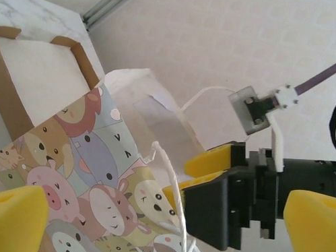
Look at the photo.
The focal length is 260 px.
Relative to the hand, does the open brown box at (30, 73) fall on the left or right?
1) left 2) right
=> 1) left
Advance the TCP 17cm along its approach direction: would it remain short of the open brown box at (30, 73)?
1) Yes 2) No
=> 1) Yes
